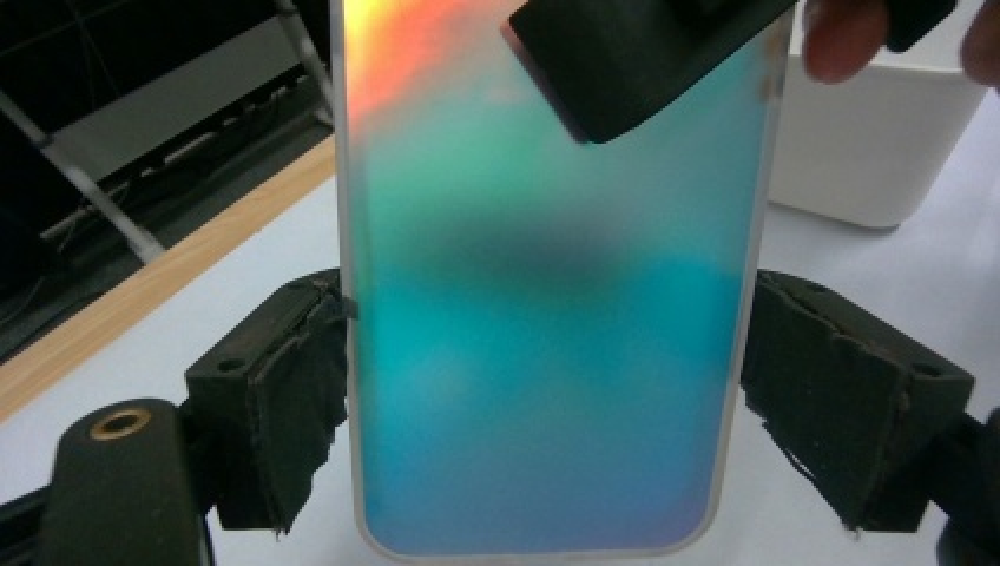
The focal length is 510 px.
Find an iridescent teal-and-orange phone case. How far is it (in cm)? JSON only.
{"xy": [548, 293], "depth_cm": 8.6}
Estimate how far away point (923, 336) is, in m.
0.232
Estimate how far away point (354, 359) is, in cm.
9.0
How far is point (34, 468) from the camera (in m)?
0.284
